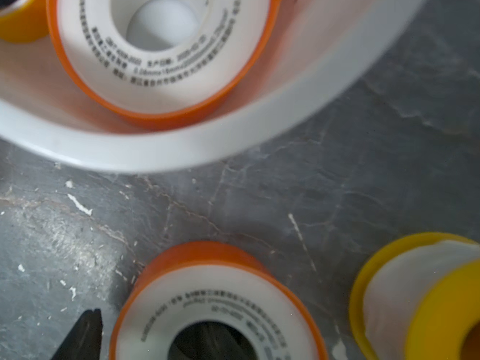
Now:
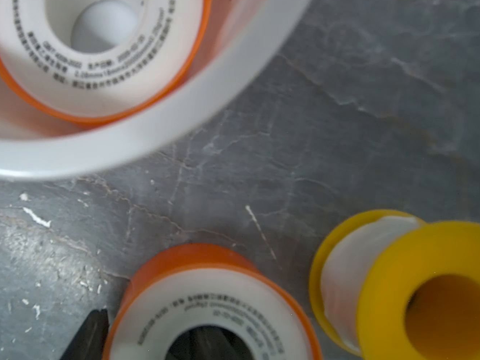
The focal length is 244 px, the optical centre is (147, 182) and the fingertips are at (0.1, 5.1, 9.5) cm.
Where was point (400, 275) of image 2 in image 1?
[461, 304]
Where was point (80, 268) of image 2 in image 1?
[116, 257]
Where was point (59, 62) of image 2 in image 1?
[120, 58]
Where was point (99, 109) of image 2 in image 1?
[154, 106]
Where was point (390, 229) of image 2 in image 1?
[450, 254]
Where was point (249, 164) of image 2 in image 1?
[296, 171]
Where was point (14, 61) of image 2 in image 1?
[77, 54]
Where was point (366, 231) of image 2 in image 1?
[420, 254]
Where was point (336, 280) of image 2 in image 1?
[382, 302]
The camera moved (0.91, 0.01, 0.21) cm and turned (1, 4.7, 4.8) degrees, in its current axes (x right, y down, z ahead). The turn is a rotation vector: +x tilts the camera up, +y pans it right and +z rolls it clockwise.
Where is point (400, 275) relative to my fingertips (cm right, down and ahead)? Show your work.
In image 1: (461, 304)
Lens distortion: small
Corrected for the turn = (461, 304) rotated by (-1, -4.7, -4.8) degrees = (423, 274)
Parallax in x = 423 - 400 = 23 px
Pixels from centre = 423 - 147 = 276 px
Depth = (focal length · move right - pixels from centre · move ahead) / parallax = (244 · 0.91 - 276 · 0.21) / 23 = (222.04 - 57.96) / 23 = 164.08 / 23 = 7.1 cm
Right of the camera ≈ 7.4 cm
Down from the camera ≈ 2.5 cm
From the fingertips = (right, down, depth) - fingertips = (7.4, 2.5, 7.1) - (0.1, 5.1, 9.5) = (7.3, -2.6, -2.4) cm
Between the fingers? no
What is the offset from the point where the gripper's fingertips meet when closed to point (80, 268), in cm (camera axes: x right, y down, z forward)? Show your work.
In image 1: (116, 257)
Lens distortion: small
Corrected for the turn = (116, 257) rotated by (-1, -4.7, -4.8) degrees = (102, 266)
Parallax in x = 102 - 80 = 22 px
Pixels from centre = 102 - 147 = -45 px
Depth = (focal length · move right - pixels from centre · move ahead) / parallax = (244 · 0.91 - (-45) · 0.21) / 22 = (222.04 - (-9.45)) / 22 = 231.49 / 22 = 10.5 cm
Right of the camera ≈ -2.9 cm
Down from the camera ≈ 3.5 cm
From the fingertips = (right, down, depth) - fingertips = (-2.9, 3.5, 10.5) - (0.1, 5.1, 9.5) = (-3.0, -1.6, 1.0) cm
Between the fingers? no
